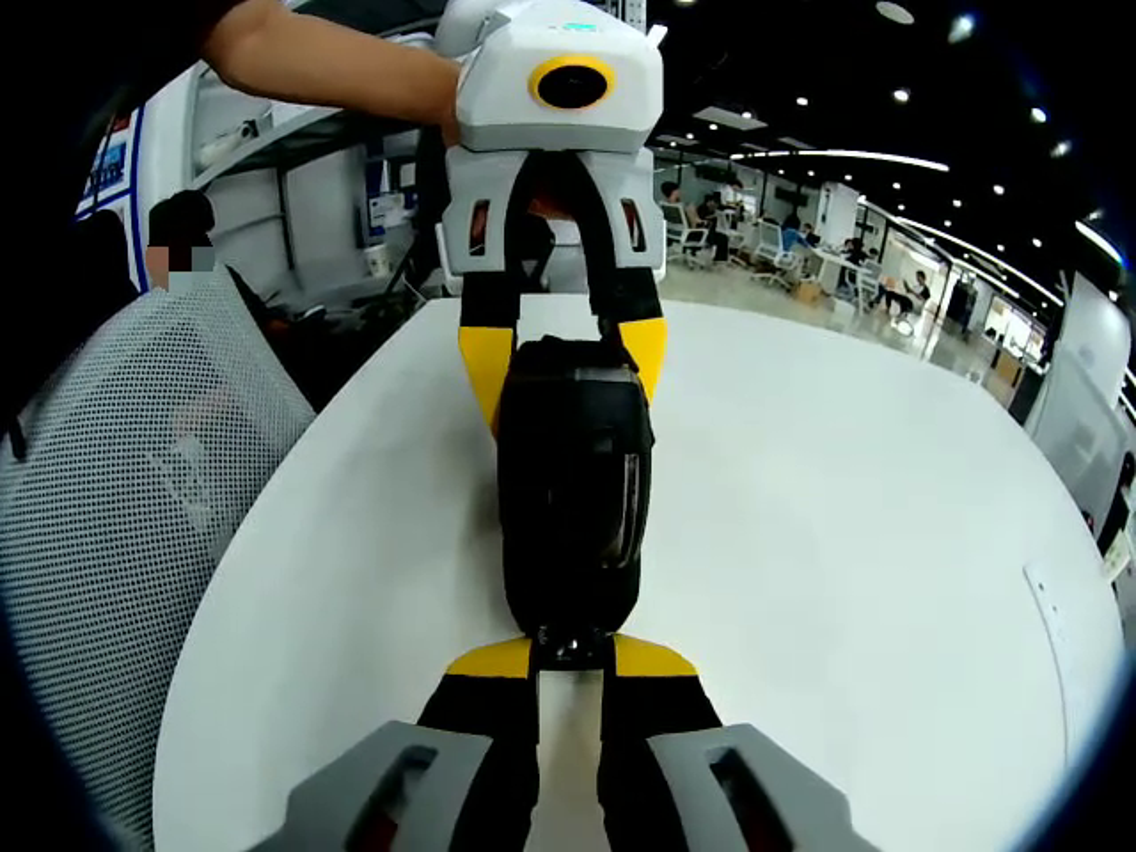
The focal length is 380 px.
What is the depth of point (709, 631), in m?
0.132
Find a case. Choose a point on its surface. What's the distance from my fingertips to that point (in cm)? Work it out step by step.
Where the fingertips would meet: at (584, 623), depth ≈ 12.5 cm
Case: at (572, 481), depth ≈ 10.3 cm
Forward = object depth - fingertip depth = 10.3 - 12.5 = -2.2 cm
Right of the fingertips ≈ -0.4 cm
Down from the fingertips ≈ -5.3 cm
Straight-line distance = sqrt(forward^2 + right^2 + down^2) = sqrt((-2.2)^2 + (-0.4)^2 + (-5.3)^2) = 5.8 cm
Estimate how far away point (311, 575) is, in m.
0.140
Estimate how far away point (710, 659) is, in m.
0.123
